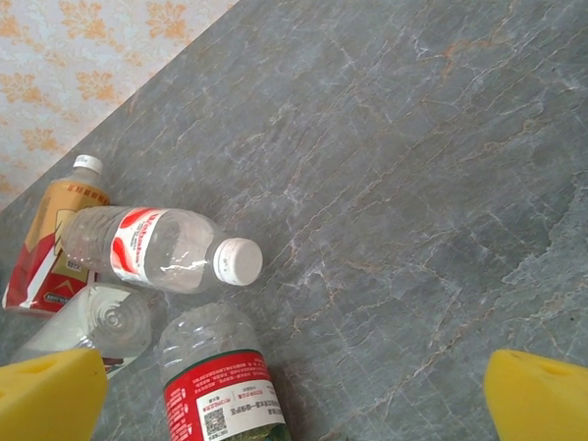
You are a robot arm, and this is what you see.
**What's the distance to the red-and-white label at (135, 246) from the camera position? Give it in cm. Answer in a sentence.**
The red-and-white label at (135, 246) has a depth from the camera of 28.5 centimeters.

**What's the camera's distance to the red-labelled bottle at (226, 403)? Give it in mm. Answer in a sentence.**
Looking through the camera, the red-labelled bottle at (226, 403) is about 202 millimeters away.

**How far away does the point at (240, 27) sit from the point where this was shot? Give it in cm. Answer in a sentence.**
Looking through the camera, the point at (240, 27) is about 43.5 centimeters away.

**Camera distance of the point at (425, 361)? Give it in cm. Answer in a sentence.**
The point at (425, 361) is at a depth of 20.3 centimeters.

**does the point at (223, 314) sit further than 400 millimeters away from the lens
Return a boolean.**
False

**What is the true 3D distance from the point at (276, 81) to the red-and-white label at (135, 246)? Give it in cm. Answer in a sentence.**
The 3D distance between the point at (276, 81) and the red-and-white label at (135, 246) comes to 19.7 centimeters.

